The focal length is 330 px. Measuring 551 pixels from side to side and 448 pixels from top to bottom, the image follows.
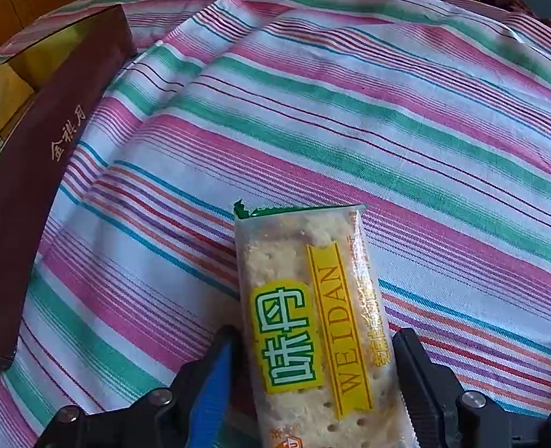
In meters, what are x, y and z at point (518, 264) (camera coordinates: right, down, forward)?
(0.113, 0.018, 0.123)

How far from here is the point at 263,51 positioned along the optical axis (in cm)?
21.6

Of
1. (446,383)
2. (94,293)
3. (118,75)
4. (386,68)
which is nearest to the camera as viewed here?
(446,383)

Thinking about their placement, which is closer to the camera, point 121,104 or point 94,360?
point 94,360

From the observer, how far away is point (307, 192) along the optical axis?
15.3cm

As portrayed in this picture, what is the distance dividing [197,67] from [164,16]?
14.6cm

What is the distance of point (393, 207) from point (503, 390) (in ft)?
0.32

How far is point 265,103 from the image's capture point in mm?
187

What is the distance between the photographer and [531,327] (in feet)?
0.35

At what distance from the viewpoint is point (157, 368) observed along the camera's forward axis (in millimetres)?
116

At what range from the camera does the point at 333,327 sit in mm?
99

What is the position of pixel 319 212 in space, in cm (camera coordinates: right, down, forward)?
(1.6, -0.4, 11.9)

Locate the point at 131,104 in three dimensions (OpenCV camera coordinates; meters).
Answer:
(-0.104, -0.085, 0.208)

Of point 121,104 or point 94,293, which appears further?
point 121,104

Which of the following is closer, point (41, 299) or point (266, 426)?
point (266, 426)

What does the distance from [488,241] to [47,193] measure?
0.24 meters

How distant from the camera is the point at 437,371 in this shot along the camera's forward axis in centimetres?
7.9

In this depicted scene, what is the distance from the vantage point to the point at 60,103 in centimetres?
16.1

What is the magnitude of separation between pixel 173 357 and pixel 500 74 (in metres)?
0.28

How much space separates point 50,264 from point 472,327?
8.10 inches

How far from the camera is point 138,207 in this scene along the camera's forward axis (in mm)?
155

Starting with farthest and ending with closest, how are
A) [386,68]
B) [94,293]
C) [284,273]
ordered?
[386,68]
[94,293]
[284,273]

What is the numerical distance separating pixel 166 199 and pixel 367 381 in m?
0.12
